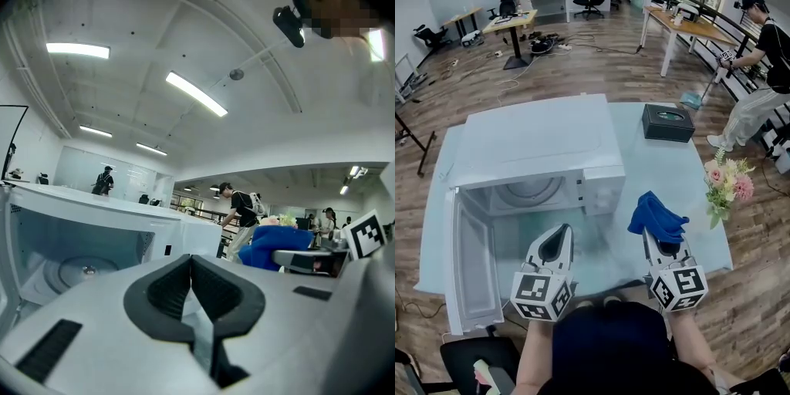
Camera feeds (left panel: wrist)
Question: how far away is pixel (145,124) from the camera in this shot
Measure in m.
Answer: ~4.01 meters

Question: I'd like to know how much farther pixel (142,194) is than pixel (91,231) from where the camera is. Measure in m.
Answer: ~4.70 meters

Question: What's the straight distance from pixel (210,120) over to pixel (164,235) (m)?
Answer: ~4.14 meters

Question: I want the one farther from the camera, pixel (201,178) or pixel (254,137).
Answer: pixel (201,178)

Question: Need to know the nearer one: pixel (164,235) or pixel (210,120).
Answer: pixel (164,235)

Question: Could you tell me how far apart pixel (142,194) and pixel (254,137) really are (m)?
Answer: ~4.88 meters

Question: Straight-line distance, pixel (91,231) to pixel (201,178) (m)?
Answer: ~4.36 meters

